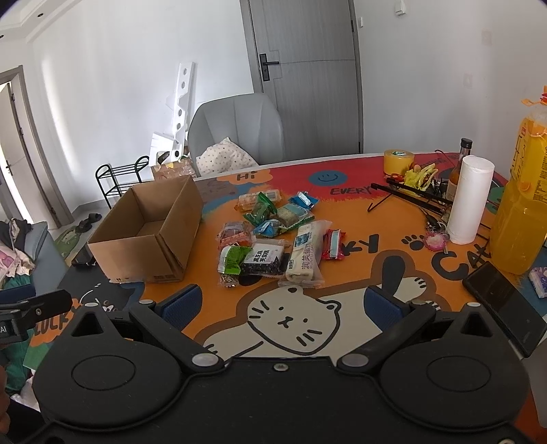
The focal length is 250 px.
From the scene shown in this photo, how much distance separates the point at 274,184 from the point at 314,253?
299mm

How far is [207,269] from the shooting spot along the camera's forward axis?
16.02 inches

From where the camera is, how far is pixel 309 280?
1.120ft

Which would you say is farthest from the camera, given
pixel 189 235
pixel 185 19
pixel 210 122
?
pixel 185 19

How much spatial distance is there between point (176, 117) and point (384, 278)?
6.678ft

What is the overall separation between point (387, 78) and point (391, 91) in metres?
0.098

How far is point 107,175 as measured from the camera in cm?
215.3

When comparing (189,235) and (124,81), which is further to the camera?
(124,81)

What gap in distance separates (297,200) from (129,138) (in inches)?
87.92

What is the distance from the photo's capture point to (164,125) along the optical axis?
1962 millimetres

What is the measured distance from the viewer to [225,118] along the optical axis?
3.864ft

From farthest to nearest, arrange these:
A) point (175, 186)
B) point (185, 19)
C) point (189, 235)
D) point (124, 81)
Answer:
point (124, 81) → point (185, 19) → point (175, 186) → point (189, 235)

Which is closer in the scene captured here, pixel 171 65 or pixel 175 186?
pixel 175 186

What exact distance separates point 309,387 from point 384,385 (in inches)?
0.67

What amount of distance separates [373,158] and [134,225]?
2.116 ft

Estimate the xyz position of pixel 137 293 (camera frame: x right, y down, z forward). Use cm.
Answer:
(-24.4, 11.6, 37.4)

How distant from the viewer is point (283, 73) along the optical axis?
5.837ft

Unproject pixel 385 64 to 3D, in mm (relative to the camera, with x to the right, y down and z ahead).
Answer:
(654, -1003, 1264)

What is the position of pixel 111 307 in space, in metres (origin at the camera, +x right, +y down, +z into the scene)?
(-0.292, 0.141, 0.352)

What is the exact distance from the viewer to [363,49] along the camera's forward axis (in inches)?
59.89

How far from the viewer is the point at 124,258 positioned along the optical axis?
0.351 meters

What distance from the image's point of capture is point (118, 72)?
1625 mm

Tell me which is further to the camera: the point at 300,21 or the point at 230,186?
the point at 300,21
